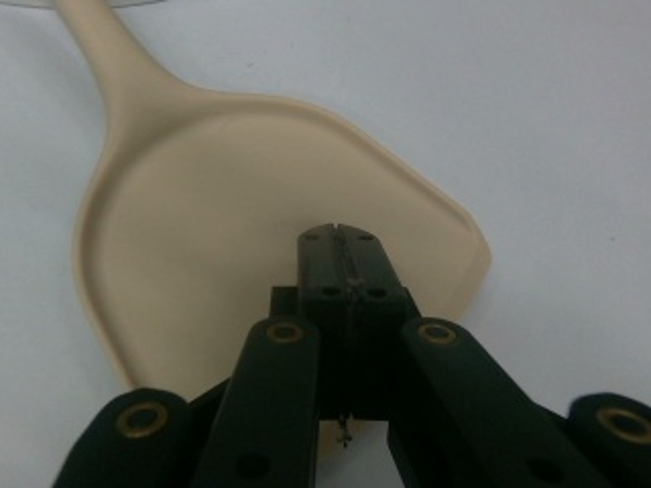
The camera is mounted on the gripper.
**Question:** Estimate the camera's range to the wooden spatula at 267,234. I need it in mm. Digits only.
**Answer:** 132

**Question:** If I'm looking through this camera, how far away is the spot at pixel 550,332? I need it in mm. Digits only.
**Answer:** 145

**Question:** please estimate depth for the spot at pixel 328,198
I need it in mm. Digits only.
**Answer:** 142

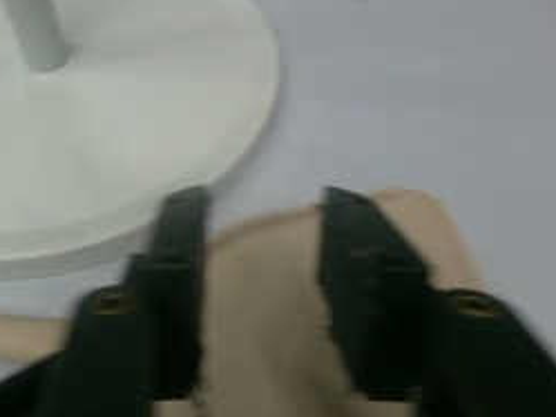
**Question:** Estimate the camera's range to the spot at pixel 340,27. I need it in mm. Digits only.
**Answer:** 260

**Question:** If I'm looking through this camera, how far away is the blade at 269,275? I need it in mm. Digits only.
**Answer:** 168

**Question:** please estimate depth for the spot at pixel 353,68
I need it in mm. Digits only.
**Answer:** 242

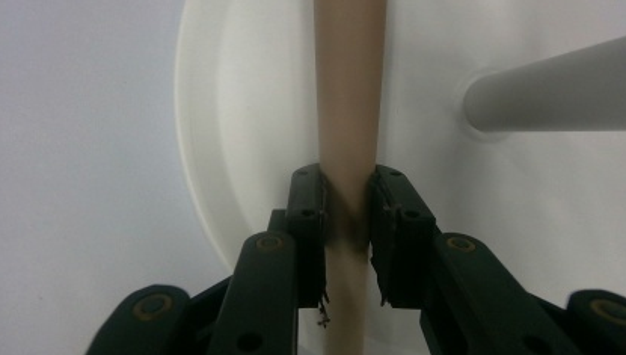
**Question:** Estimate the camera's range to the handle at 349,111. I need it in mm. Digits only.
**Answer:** 80

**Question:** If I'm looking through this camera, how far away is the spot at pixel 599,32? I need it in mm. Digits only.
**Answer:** 112

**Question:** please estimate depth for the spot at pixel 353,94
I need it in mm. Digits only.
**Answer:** 79

